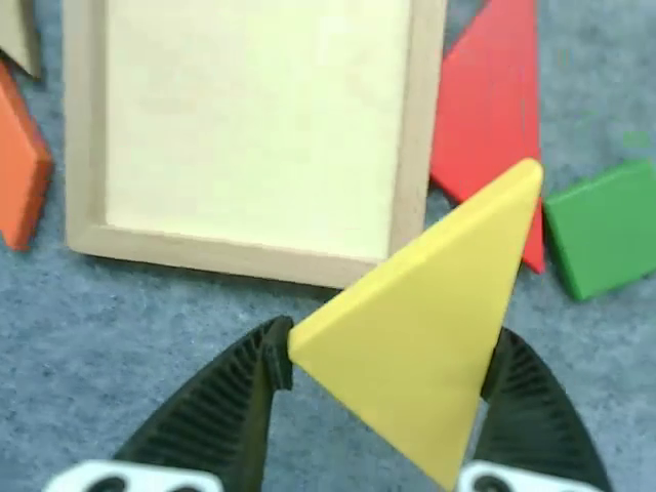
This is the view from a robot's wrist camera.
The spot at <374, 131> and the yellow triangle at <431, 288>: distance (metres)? 0.068 metres.
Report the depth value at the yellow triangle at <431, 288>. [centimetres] 10.3 centimetres.
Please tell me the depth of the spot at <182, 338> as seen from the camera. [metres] 0.170 metres.
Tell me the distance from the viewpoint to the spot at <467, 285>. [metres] 0.102 metres.
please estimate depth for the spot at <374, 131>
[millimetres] 151 millimetres.
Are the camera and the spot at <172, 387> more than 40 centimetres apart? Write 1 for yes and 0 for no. 0
